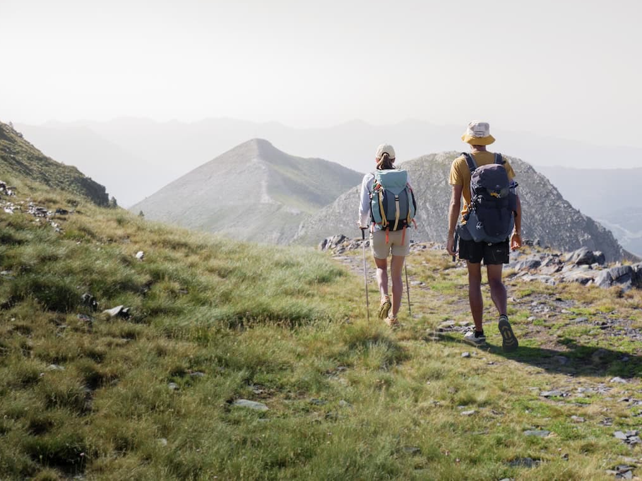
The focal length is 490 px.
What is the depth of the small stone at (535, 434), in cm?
540.2
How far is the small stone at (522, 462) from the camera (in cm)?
474.6
